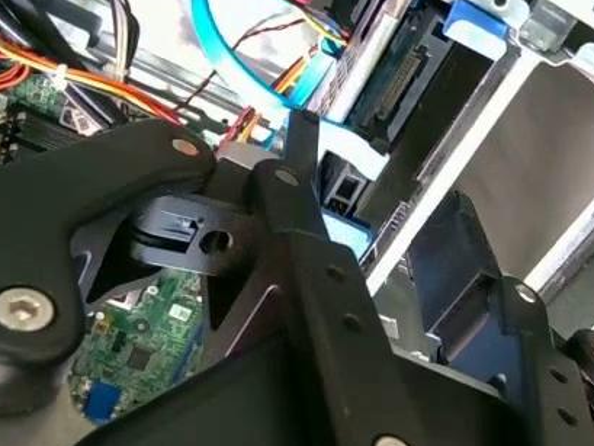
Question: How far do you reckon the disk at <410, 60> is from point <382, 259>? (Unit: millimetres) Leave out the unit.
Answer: 68

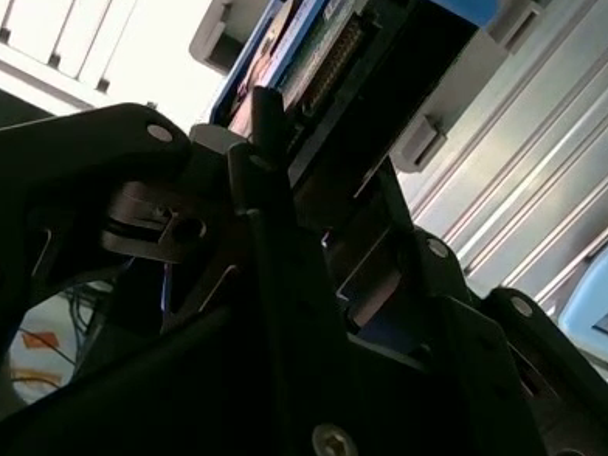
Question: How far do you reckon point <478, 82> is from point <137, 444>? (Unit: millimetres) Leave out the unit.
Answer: 443

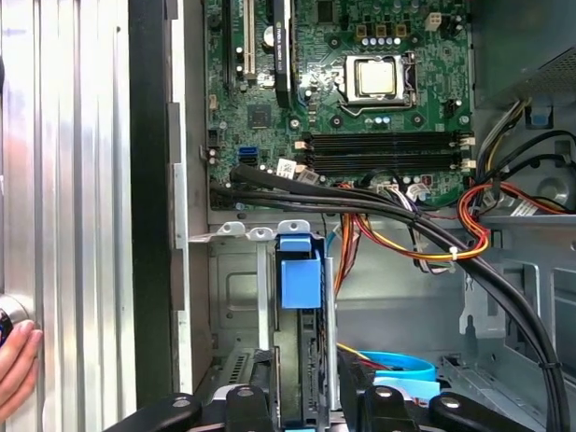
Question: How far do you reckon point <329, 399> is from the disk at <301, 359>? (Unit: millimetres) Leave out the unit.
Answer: 31

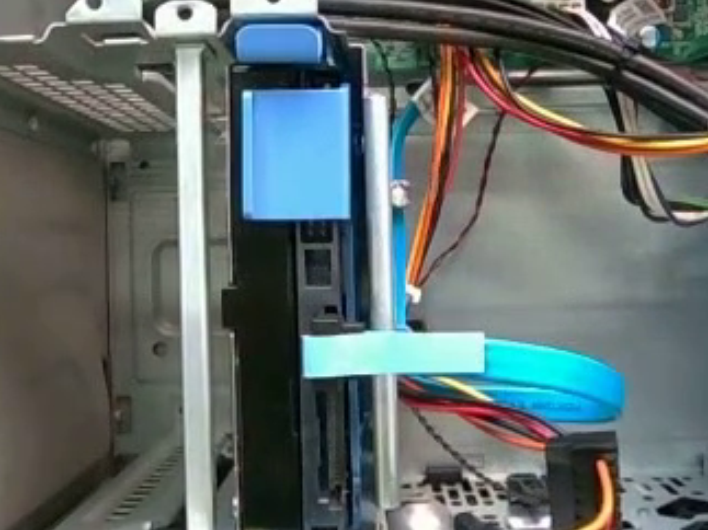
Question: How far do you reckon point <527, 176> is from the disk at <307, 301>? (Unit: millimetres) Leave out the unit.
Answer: 174

